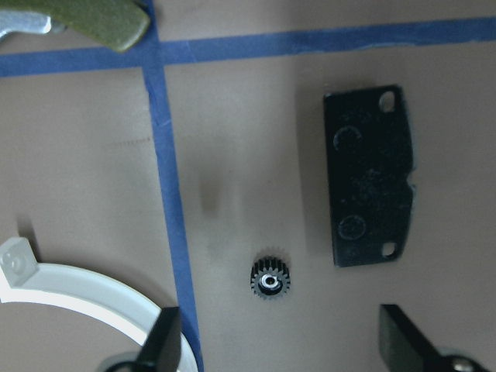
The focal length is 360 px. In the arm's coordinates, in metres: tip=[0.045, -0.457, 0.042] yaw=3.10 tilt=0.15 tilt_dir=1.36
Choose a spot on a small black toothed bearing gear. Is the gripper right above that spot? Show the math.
Small black toothed bearing gear: at (271, 280)
Where the gripper would land: (275, 277)
Error right in the picture ~ -0.002 m
Error up in the picture ~ -0.004 m
Picture right, in the arm's axes = (cos(yaw), sin(yaw)) = (cos(3.10), sin(3.10)) = (-0.999, 0.042)
Picture up, in the arm's axes = (-sin(yaw), cos(yaw)) = (-0.042, -0.999)
Move = error right * picture right + error up * picture up = -0.002 * (-0.999, 0.042) + (-0.004) * (-0.042, -0.999) = (0.002, 0.004) m
Goal = tip + move = (0.045, -0.457) + (0.002, 0.004) = (0.047, -0.453) m
Distance to move = sqrt(0.002**2 + 0.004**2) = 0.004 m
Lined up (within 0.02 m)? 0.004 < 0.02, so yes
